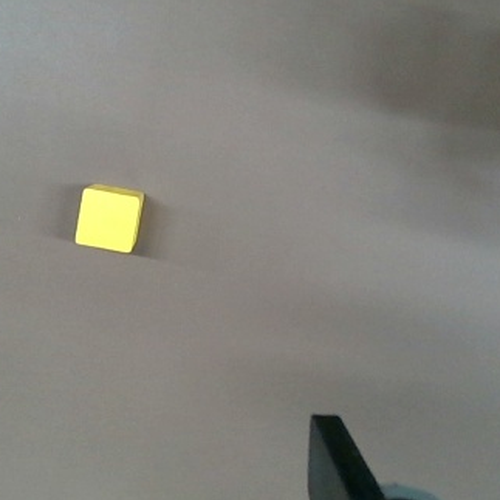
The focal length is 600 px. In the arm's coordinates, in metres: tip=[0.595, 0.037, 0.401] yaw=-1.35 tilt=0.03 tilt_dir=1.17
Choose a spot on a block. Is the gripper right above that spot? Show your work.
Block: at (110, 209)
Spot straight below the gripper: (174, 232)
Offset right in the image ≈ -0.053 m
Offset up in the image ≈ 0.027 m
Image right, in the arm's axes = (cos(yaw), sin(yaw)) = (cos(-1.35), sin(-1.35)) = (0.219, -0.976)
Image up, in the arm's axes = (-sin(yaw), cos(yaw)) = (0.976, 0.219)
Move = offset right · image right + offset up · image up = -0.053 · (0.219, -0.976) + 0.027 · (0.976, 0.219) = (0.015, 0.058) m
New position = tip + move = (0.595, 0.037) + (0.015, 0.058) = (0.610, 0.095) m
Length of the move = √(0.015² + 0.058²) = 0.060 m
Lined up (within 0.02 m)? 0.060 ≥ 0.02, so no
